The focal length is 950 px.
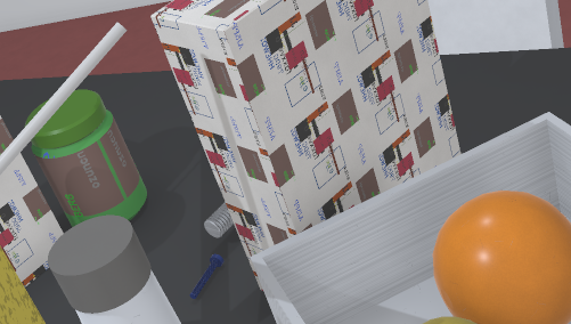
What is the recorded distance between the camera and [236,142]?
1.746 ft

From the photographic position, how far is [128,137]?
0.852 meters

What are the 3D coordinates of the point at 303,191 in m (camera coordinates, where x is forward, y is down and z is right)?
(0.542, 0.017, 0.010)

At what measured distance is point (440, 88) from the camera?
2.003ft

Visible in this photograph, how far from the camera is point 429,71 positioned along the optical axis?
59.8 cm

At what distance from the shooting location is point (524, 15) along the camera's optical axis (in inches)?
79.00

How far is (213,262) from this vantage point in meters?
0.656

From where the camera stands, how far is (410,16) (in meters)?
0.573

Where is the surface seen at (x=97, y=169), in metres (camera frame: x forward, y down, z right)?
(0.703, 0.006, -0.140)

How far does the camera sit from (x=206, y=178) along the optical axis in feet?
2.492

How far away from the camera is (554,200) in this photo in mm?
598

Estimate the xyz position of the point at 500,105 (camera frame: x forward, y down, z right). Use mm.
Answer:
(726, -43, 164)
